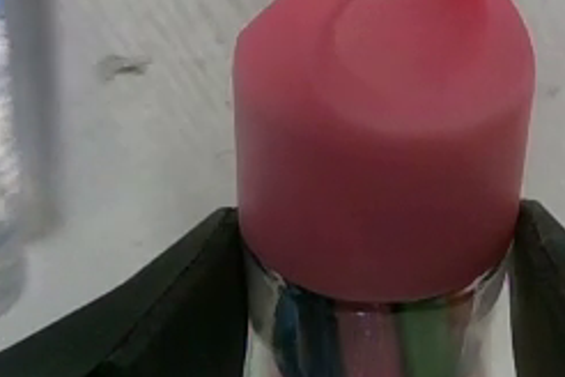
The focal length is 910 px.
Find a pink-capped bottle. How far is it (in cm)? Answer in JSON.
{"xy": [387, 77], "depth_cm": 11.7}
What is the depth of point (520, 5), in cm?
18.8
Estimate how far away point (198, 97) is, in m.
0.196
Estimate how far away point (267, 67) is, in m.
0.119
